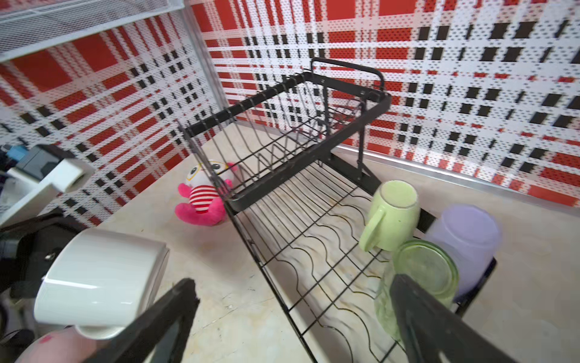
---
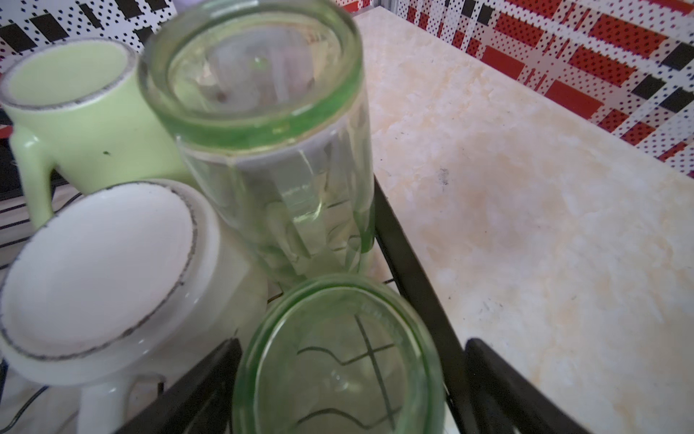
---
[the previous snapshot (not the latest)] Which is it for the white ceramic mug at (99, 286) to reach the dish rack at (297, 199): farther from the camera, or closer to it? farther
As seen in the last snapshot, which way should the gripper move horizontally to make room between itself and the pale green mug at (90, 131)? right
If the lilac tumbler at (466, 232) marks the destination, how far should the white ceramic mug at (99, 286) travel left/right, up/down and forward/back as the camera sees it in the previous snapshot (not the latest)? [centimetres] right: 35.4 / up: 1.4 / forward: 9.5
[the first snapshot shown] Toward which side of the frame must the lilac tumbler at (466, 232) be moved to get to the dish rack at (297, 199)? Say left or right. left
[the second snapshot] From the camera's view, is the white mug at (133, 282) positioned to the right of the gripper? No
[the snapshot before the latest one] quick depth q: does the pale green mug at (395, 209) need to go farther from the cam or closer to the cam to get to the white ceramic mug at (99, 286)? closer
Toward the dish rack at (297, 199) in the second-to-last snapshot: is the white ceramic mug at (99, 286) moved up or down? up
